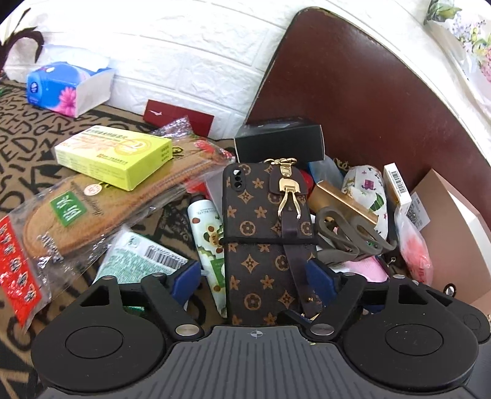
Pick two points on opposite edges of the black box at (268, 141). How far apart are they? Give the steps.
Real span ~ 10.3 cm
Edge pixels: (233, 143), (323, 139)
Apparent span = sqrt((323 - 233)**2 + (143 - 139)**2) = 90 px
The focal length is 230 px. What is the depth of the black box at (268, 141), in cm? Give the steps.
Depth = focal length * real span / apparent span = 230 * 10.3 / 90 = 26.3 cm
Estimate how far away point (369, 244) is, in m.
0.198
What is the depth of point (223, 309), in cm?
15.8
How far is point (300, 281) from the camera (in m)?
0.150
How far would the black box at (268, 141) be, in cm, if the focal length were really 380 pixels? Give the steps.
Depth = focal length * real span / apparent span = 380 * 10.3 / 90 = 43.5 cm
